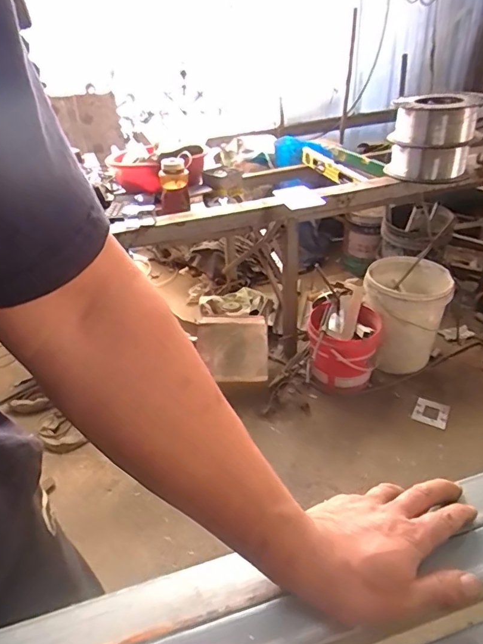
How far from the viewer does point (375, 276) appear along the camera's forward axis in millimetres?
1768

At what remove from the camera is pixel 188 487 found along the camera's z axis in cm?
29.3

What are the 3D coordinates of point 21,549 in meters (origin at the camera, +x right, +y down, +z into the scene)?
(-0.222, 0.230, 0.454)

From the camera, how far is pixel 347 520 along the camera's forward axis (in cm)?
35.6

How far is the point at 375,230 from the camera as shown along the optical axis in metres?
2.11

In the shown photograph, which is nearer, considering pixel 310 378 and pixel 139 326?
pixel 139 326

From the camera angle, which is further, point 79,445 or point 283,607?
point 79,445

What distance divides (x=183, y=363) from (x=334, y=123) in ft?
8.98

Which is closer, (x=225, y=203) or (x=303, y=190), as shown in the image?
(x=303, y=190)

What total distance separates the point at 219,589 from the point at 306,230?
2102 mm

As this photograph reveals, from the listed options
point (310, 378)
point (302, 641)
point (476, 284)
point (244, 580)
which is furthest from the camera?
point (476, 284)

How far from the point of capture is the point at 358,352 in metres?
1.51

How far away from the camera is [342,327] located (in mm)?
1598

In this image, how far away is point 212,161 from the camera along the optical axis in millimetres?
2421

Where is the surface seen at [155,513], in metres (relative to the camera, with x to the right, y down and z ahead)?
(-0.256, 0.569, 1.345)

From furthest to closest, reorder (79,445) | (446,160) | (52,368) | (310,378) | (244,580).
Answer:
(310,378)
(79,445)
(446,160)
(244,580)
(52,368)

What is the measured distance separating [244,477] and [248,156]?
2181mm

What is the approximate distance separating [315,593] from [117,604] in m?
0.16

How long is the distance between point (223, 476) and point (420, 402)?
4.736 feet

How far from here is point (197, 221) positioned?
1.31 metres

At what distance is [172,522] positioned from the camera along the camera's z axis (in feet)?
4.32

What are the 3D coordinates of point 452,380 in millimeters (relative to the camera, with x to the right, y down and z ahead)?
(770, 216, 1682)

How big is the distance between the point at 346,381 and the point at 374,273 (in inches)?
17.09
